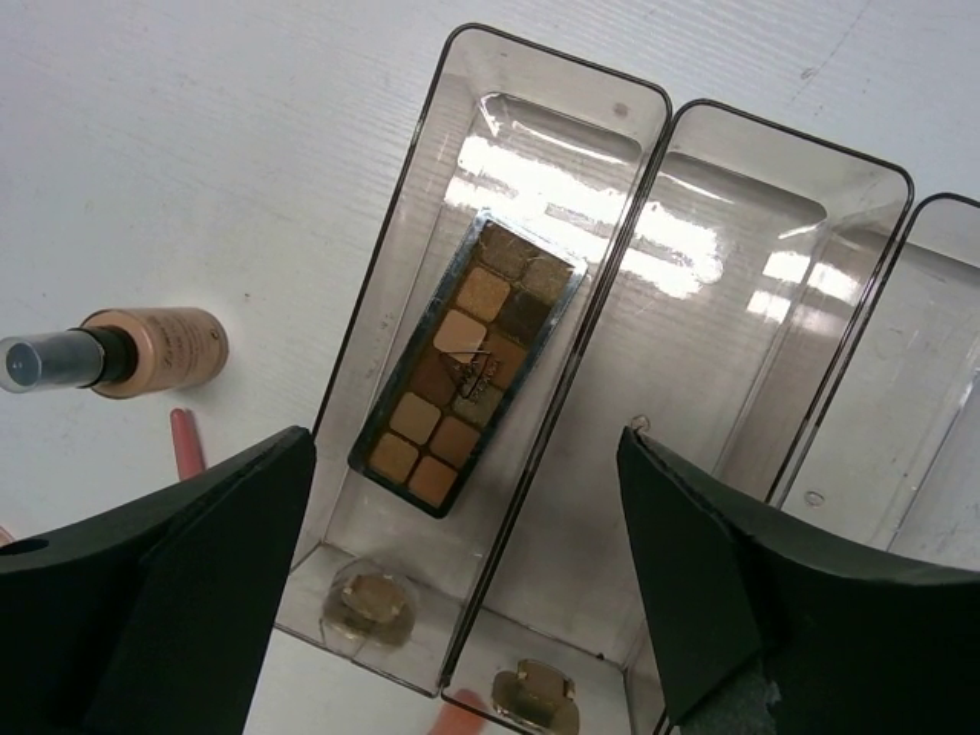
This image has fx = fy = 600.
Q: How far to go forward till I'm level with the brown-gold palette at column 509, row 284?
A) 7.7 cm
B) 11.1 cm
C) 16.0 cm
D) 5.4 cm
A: B
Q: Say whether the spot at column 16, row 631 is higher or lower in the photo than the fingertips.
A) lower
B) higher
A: A
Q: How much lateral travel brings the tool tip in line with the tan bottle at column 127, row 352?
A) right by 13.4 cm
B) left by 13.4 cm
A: B
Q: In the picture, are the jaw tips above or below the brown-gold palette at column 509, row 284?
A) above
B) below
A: B
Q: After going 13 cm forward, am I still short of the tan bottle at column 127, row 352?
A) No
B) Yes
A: A
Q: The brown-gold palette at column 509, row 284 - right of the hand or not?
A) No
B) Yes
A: B
